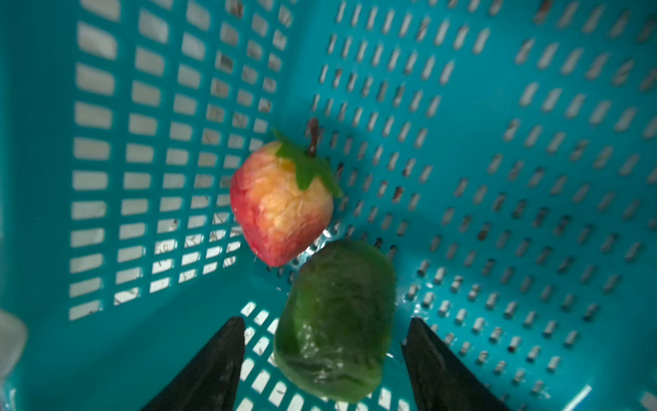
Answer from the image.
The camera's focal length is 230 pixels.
In image coordinates, is the end effector's position right of the red fruit located at x=281, y=206? Format: JSON
=> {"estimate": true}
In camera-relative terms, what left/right, up/down and forward/back movement carries the green oval fruit located at x=335, y=320 to the position of the red fruit located at x=281, y=206? Report lengths in centimeters. Count left and up and forward as positive. Format: JSON
=> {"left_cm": 2.3, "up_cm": 4.3, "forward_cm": 0.8}
